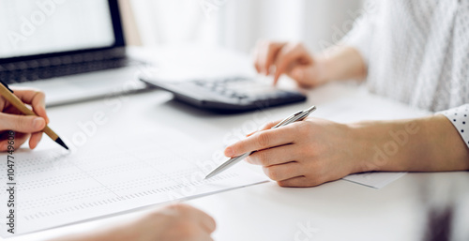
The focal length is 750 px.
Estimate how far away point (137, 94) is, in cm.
93.9
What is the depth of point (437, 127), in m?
0.71
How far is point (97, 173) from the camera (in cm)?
67.9
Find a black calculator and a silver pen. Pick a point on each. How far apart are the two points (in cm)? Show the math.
Black calculator: at (228, 94), depth ~ 86.9 cm
Silver pen: at (244, 156), depth ~ 65.8 cm
Difference in the image plane ~ 6.3 cm
Depth difference = 86.9 - 65.8 = 21.1 cm
Distance = sqrt(difference in the image plane**2 + depth difference**2) = sqrt(6.3**2 + 21.1**2) = 22.0 cm
